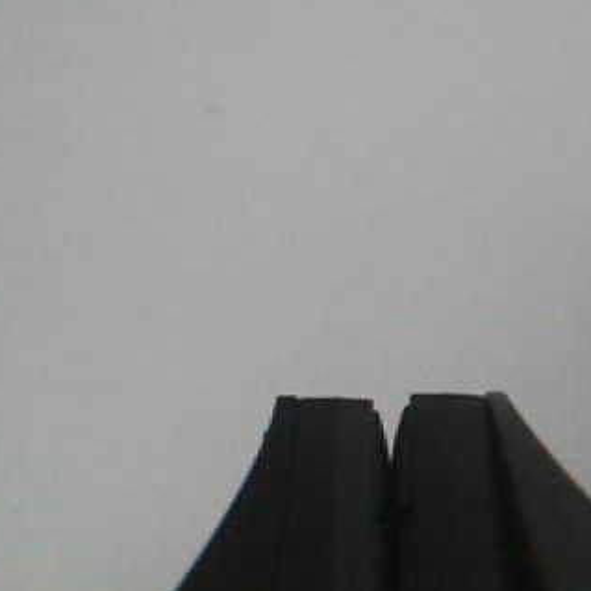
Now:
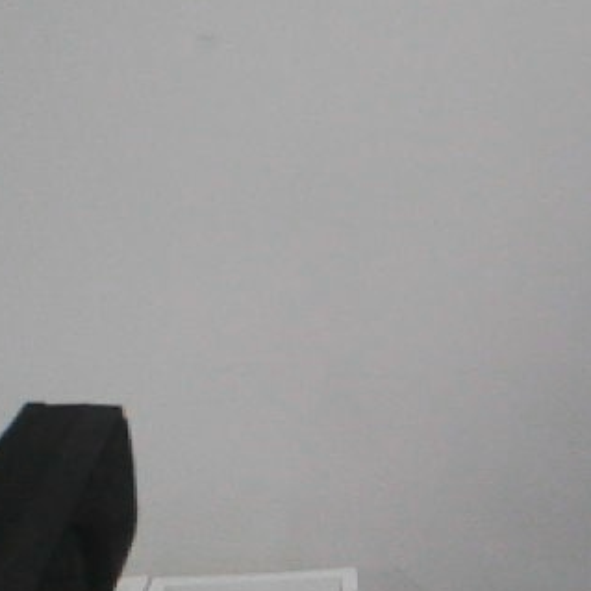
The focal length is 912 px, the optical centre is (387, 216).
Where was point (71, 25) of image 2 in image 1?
[87, 93]
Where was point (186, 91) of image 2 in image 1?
[192, 160]
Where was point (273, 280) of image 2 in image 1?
[265, 344]
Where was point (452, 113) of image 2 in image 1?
[445, 191]
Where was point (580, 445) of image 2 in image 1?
hidden
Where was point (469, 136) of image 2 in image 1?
[460, 213]
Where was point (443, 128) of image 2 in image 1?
[436, 205]
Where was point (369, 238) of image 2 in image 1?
[360, 307]
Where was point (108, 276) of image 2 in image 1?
[106, 334]
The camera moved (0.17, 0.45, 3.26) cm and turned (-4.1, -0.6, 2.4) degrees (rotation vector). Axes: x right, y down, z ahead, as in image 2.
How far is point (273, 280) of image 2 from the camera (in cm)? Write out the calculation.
Same point in image 1: (265, 344)
Lens distortion: small
Without the rotation = (265, 344) rotated by (4.1, 0.6, -2.4) degrees = (280, 283)
Disparity in x = 280 - 273 = 7 px, too small to triangulate
Depth by eye ~ 74.7 cm
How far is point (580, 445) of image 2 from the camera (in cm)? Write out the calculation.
Same point in image 1: hidden, so can't triangulate
Depth by eye ~ 77.7 cm
